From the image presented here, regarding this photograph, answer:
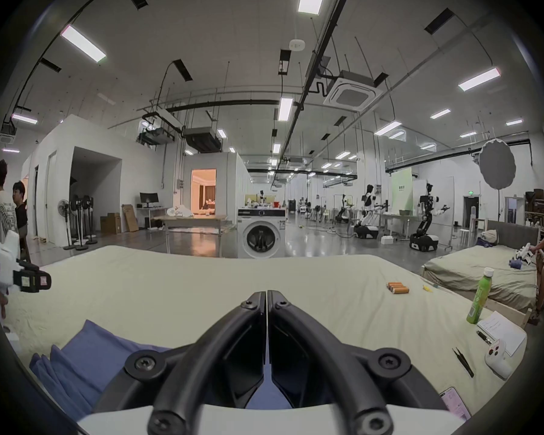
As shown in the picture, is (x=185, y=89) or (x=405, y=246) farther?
(x=185, y=89)

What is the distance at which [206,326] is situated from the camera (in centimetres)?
38.1

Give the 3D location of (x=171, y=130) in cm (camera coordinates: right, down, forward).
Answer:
(-405.6, -351.8, 560.1)

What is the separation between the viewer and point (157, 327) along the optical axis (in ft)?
1.09

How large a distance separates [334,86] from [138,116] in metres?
7.67

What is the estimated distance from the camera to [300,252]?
10.749ft

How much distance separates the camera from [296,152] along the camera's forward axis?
8.88 metres

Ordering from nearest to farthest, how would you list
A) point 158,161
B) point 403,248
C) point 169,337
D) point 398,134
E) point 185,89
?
1. point 169,337
2. point 403,248
3. point 185,89
4. point 158,161
5. point 398,134

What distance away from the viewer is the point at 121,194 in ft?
13.14

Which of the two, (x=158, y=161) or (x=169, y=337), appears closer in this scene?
(x=169, y=337)

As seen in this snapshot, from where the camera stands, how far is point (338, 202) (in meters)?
8.06

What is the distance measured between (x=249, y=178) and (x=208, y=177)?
2082 mm

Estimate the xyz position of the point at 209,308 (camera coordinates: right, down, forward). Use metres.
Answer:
(-0.199, 0.287, 0.473)

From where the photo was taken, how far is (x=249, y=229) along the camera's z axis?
2077mm

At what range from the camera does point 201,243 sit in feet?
12.48

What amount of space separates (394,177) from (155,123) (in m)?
8.83

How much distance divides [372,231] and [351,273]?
429.2cm

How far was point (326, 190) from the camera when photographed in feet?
26.81

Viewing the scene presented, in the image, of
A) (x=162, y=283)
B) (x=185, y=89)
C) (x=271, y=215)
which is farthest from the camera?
(x=185, y=89)

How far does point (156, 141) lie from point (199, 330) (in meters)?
7.27

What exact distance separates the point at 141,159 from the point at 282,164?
253.80 inches

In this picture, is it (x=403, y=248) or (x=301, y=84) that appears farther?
(x=301, y=84)

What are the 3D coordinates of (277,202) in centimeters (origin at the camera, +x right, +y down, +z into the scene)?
(7.2, -19.4, 226.2)
